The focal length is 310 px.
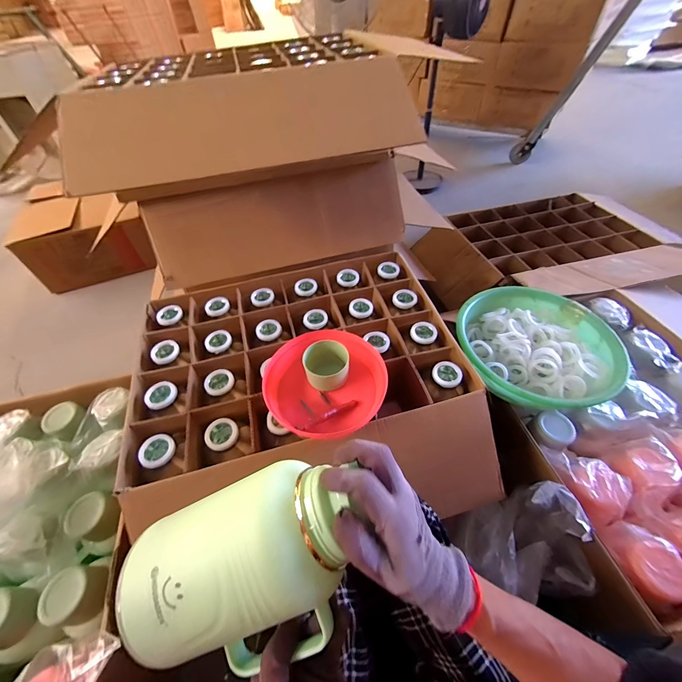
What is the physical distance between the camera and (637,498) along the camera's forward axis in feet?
2.043

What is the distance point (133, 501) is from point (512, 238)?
145.1cm

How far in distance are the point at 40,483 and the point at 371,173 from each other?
1.068 meters

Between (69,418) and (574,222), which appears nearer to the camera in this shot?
(69,418)

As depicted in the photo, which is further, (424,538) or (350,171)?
(350,171)

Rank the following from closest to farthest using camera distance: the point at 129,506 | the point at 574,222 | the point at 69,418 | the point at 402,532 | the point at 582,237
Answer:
1. the point at 402,532
2. the point at 129,506
3. the point at 69,418
4. the point at 582,237
5. the point at 574,222

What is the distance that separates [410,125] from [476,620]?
2.878 feet

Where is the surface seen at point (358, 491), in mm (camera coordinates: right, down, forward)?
(14, 120, 247)

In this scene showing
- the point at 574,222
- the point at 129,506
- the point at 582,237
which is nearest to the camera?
the point at 129,506

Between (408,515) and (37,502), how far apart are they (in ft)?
2.672

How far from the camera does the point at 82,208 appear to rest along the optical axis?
1.397m

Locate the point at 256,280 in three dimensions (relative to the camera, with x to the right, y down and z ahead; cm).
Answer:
(-22.9, -16.6, 84.2)

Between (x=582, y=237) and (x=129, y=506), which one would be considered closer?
(x=129, y=506)

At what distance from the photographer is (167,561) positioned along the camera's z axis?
273 mm

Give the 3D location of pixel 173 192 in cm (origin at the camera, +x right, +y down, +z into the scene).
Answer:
(-42.5, -37.6, 78.4)

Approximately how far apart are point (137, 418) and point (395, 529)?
1.967 feet

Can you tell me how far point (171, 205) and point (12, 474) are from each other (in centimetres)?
68.2

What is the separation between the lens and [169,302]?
2.599 ft

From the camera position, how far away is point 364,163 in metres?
0.831

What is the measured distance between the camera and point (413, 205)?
1200mm

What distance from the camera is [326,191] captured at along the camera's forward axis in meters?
0.854

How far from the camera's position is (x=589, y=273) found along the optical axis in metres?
1.065

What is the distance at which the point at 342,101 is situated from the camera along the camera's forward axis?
2.424 feet
